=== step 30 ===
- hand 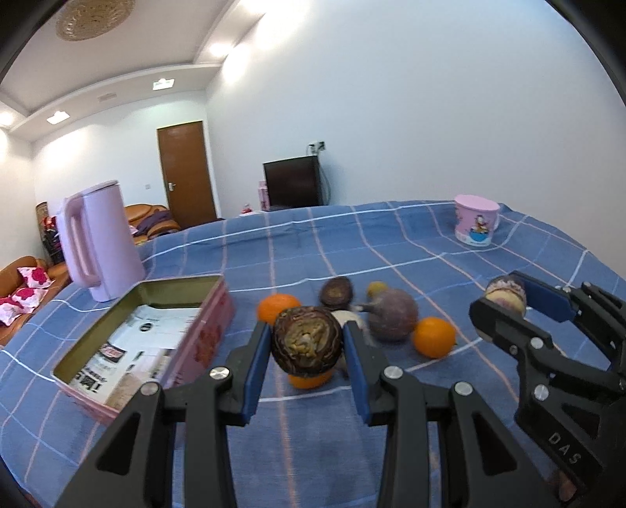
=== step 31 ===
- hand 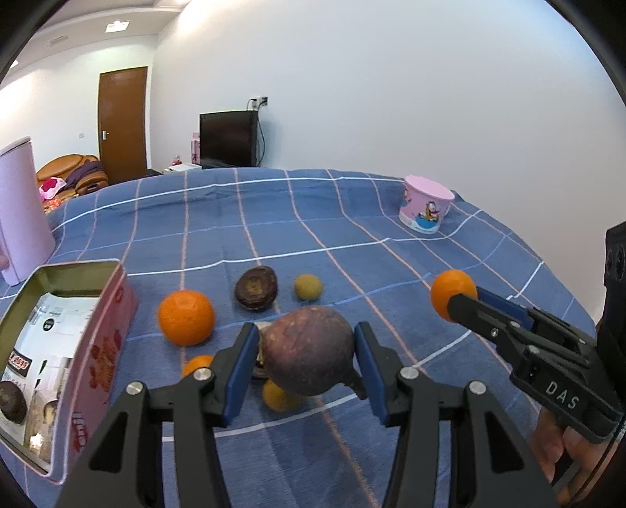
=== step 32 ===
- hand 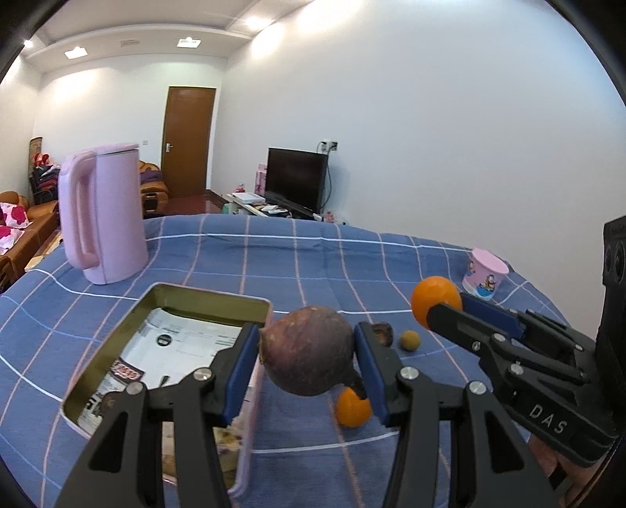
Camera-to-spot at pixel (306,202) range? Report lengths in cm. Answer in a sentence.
Along the camera's viewing axis, the spot at pixel (306,202) is 176.9 cm out.
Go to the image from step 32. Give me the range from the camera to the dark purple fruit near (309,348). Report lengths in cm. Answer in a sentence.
Seen from the camera, the dark purple fruit near (309,348) lies at a depth of 9.7 cm.
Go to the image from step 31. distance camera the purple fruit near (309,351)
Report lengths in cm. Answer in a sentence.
Looking through the camera, the purple fruit near (309,351) is about 9.6 cm away.
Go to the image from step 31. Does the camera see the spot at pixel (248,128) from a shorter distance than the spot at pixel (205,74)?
Yep
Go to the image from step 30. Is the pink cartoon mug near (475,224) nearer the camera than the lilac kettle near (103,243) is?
Nope
